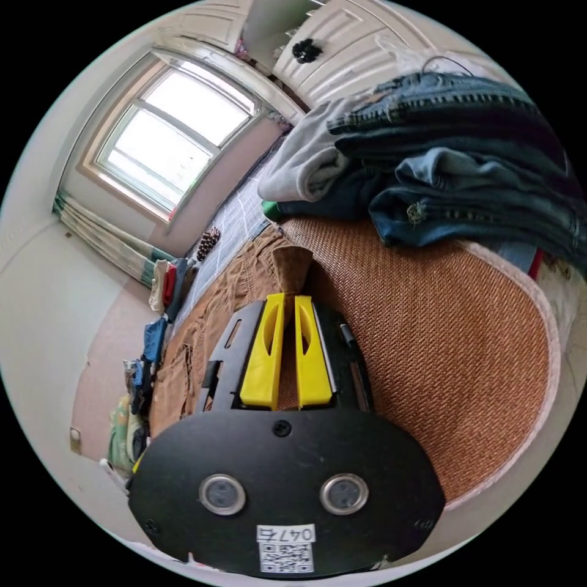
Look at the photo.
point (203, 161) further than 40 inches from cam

Yes.

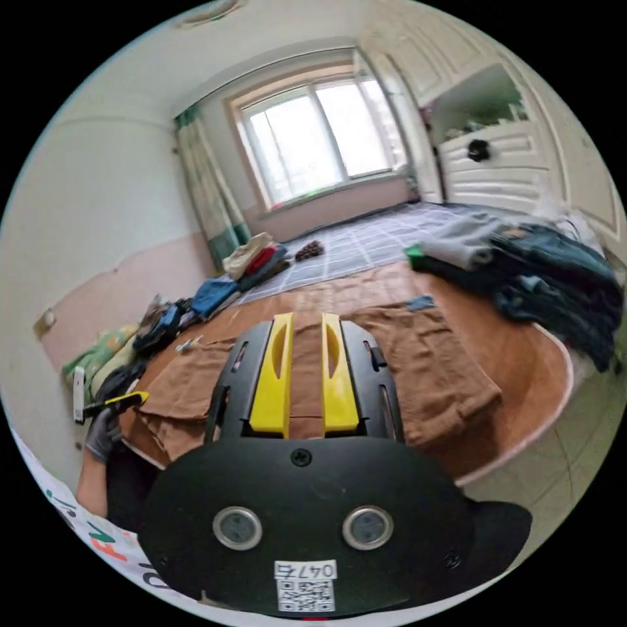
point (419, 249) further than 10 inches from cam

Yes.

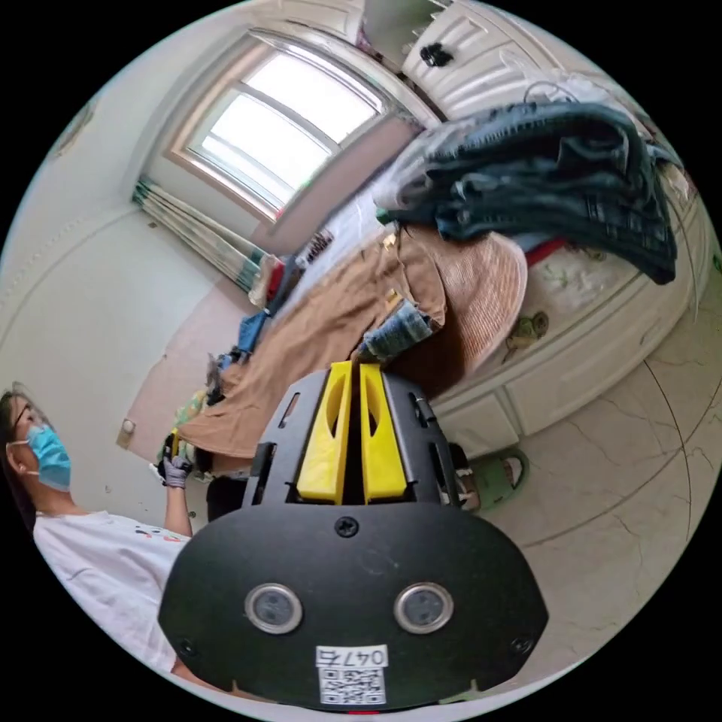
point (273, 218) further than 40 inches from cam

Yes.

